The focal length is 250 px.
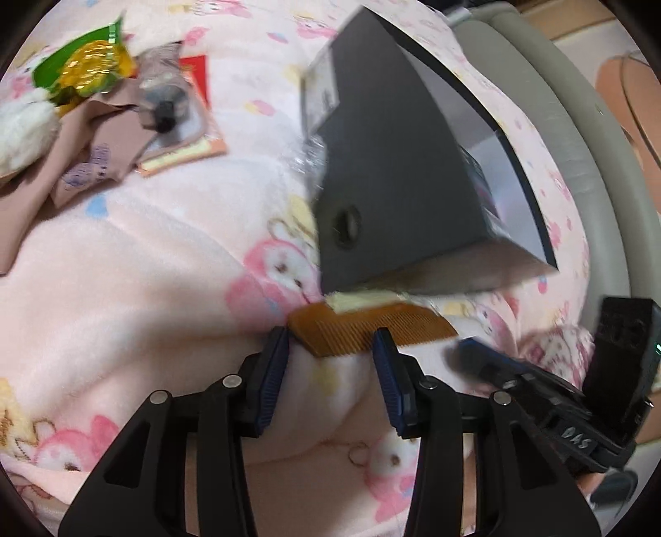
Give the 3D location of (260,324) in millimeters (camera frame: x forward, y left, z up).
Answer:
(114, 32, -25)

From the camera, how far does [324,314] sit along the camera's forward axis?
13.0cm

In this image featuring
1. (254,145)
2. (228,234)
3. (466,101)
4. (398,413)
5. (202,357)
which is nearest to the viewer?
(398,413)

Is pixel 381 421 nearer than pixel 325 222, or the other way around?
pixel 381 421

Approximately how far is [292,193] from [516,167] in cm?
34.8

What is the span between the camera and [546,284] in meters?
0.312

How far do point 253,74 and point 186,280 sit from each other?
0.615 ft

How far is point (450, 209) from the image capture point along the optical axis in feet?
0.293

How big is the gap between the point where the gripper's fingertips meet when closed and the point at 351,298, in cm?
2.7

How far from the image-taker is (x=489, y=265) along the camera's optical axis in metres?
0.124

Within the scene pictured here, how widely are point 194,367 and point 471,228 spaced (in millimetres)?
120

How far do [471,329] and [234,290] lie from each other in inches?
7.19

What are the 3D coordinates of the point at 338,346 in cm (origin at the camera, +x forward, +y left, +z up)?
(12.2, -0.5, -3.8)

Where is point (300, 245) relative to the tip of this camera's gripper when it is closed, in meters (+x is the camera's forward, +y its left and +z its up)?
(0.017, 0.017, 0.050)

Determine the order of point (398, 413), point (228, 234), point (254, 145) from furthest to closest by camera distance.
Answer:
point (254, 145) → point (228, 234) → point (398, 413)

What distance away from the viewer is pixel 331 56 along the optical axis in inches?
6.56

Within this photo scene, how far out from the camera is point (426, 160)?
9.8cm

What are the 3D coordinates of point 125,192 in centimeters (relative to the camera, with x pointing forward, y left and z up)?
(9.4, 10.4, 4.0)

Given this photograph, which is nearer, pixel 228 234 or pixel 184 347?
pixel 184 347

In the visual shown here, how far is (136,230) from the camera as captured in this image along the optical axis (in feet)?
0.296

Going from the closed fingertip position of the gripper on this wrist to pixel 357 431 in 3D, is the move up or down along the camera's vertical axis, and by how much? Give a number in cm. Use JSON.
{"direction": "down", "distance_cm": 5.0}

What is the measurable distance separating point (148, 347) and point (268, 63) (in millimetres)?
249

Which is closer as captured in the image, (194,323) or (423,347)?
(194,323)

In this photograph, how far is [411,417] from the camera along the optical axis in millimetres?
67

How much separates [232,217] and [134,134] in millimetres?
86

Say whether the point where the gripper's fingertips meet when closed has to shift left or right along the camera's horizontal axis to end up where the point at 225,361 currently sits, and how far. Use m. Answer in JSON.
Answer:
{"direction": "left", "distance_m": 0.044}

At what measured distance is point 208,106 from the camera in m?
0.134
